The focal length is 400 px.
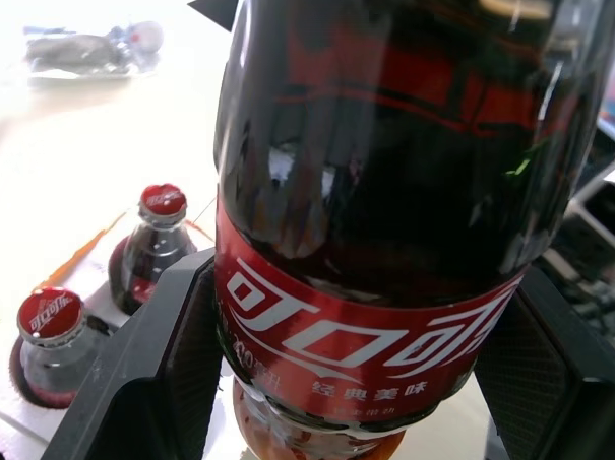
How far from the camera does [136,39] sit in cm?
48.1

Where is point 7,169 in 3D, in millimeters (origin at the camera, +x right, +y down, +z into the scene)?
(-286, -58, 376)

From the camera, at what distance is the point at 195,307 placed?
0.229 feet

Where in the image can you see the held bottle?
(385, 215)

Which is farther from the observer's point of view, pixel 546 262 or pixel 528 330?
pixel 546 262

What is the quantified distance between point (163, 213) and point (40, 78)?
1.160 feet

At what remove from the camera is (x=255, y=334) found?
6.3cm

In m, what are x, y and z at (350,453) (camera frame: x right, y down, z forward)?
(0.009, 0.045, 0.081)

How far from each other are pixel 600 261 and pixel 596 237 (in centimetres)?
1.3

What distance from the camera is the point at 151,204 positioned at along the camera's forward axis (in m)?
0.232

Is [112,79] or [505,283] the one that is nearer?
[505,283]

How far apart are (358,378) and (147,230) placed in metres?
0.220

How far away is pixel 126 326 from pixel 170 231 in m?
0.194

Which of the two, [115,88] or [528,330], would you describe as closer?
[528,330]

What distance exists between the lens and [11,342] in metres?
0.237

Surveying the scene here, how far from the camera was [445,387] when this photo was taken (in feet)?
0.218

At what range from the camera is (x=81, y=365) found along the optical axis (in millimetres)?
216

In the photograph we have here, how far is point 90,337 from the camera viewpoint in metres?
0.215
